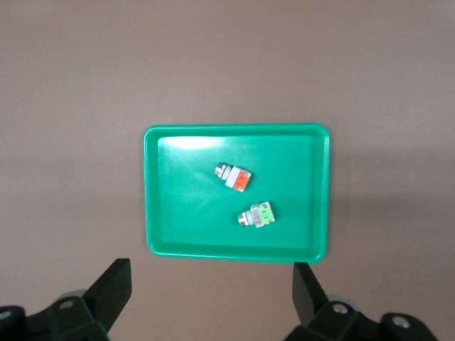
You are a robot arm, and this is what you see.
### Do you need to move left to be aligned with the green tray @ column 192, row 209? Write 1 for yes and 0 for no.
1

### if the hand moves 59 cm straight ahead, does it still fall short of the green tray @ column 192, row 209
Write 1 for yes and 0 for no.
0

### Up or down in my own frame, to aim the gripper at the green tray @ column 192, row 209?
down

